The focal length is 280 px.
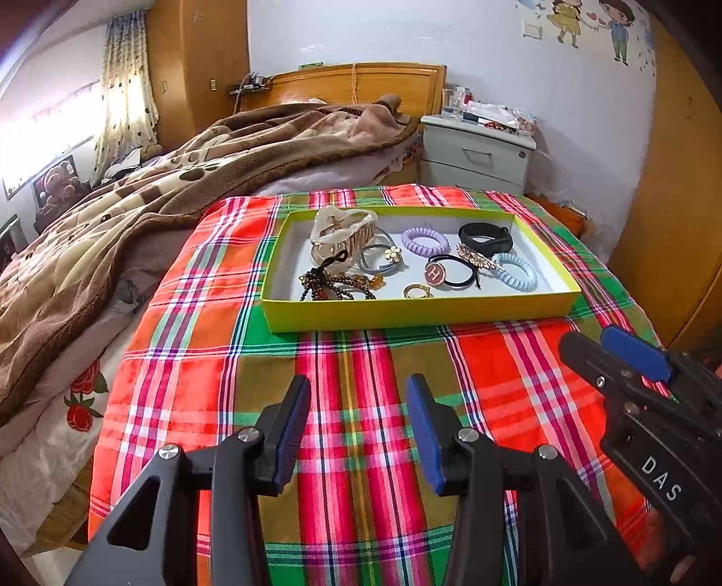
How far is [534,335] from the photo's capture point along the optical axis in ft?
0.67

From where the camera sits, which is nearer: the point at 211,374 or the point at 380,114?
the point at 211,374

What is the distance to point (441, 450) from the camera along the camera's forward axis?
0.227 feet

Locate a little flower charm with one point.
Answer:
(395, 254)

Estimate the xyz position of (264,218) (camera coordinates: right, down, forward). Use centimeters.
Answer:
(-12.0, -11.9, 33.5)

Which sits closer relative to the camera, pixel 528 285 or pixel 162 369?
pixel 162 369

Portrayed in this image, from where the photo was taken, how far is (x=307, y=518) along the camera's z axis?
0.380 feet

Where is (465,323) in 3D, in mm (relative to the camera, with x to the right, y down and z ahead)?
(87, 11, 211)

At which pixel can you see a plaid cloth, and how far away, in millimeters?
(361, 428), 156 millimeters

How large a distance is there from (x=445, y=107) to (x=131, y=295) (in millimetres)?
1045

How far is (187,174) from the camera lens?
64.4 cm

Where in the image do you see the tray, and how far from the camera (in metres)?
(419, 311), 0.195 metres

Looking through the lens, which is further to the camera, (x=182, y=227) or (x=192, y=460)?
(x=182, y=227)

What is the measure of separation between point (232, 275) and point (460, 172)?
2.858 ft

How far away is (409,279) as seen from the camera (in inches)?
9.81

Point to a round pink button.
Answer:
(435,274)

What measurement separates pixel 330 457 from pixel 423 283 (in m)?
0.17

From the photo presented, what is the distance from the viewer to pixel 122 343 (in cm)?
32.9

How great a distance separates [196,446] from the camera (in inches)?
5.47

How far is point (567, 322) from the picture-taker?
209mm

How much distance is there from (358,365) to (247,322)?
9.9cm
